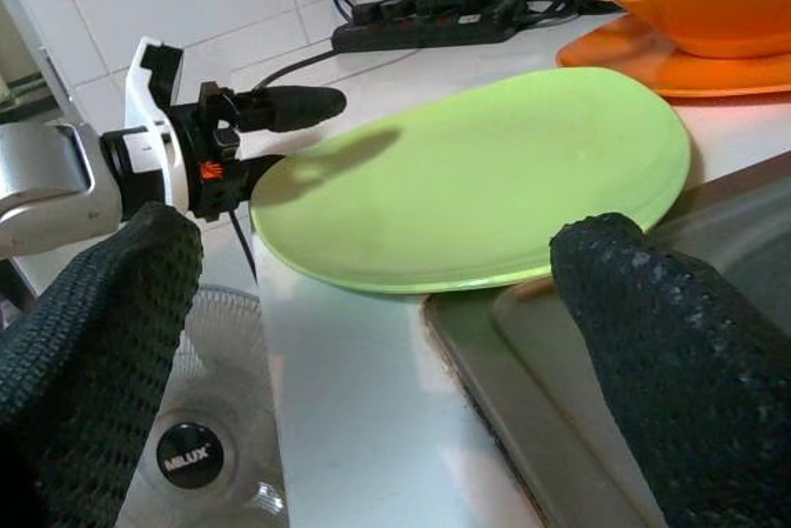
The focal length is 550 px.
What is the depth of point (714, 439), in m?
0.062
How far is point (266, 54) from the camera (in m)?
0.773
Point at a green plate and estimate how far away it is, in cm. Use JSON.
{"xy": [447, 196], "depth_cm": 29.0}
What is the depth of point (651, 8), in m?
0.308
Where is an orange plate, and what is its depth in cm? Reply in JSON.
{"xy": [627, 46], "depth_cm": 38.8}
